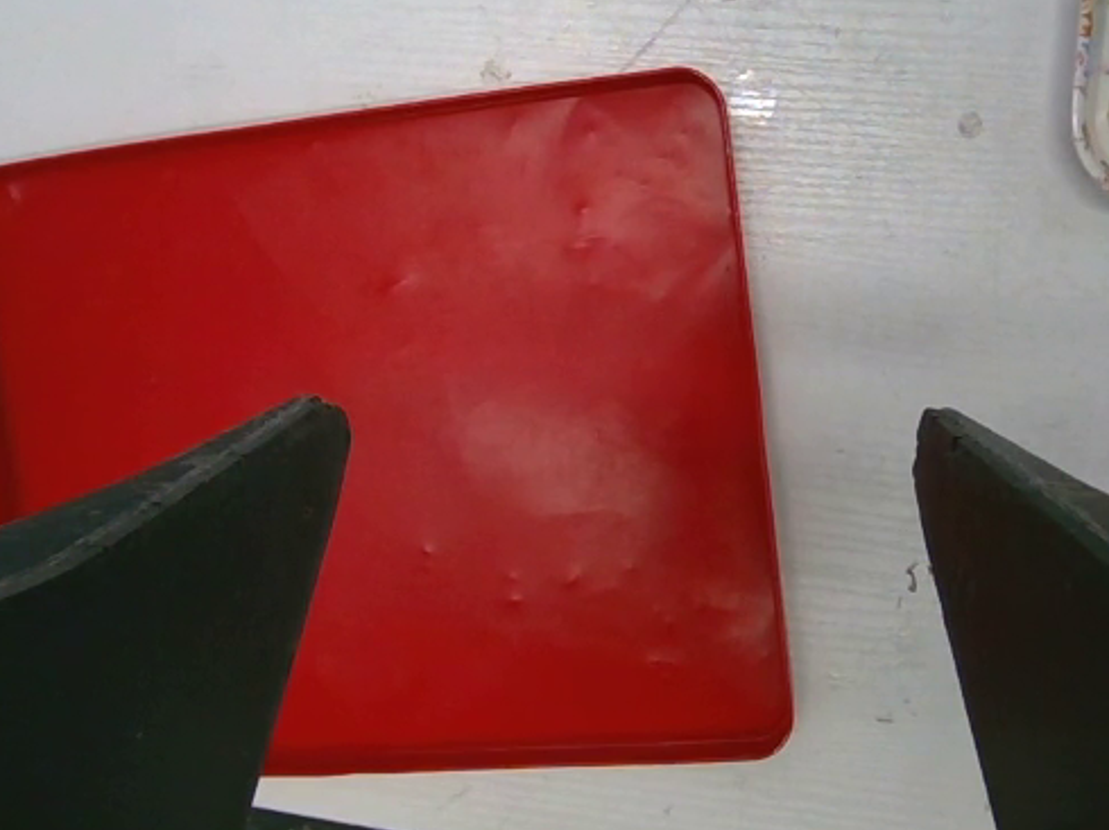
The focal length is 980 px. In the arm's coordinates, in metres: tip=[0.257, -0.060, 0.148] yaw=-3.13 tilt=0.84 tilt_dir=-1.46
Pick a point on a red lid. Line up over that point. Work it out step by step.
Red lid: pixel (453, 263)
Going straight down, the gripper lands at: (700, 349)
Gap right in the image ≈ -0.075 m
Gap up in the image ≈ 0.025 m
Image right, in the arm's axes = (cos(yaw), sin(yaw)) = (cos(-3.13), sin(-3.13)) = (-1.000, -0.012)
Image up, in the arm's axes = (-sin(yaw), cos(yaw)) = (0.012, -1.000)
Move = gap right · image right + gap up · image up = -0.075 · (-1.000, -0.012) + 0.025 · (0.012, -1.000) = (0.075, -0.024) m
Target = tip + move = (0.257, -0.060) + (0.075, -0.024) = (0.332, -0.084) m
Distance to move = √(0.075² + (-0.024)²) = 0.079 m
Lined up to begin with (within 0.02 m)? 0.079 ≥ 0.02, so no
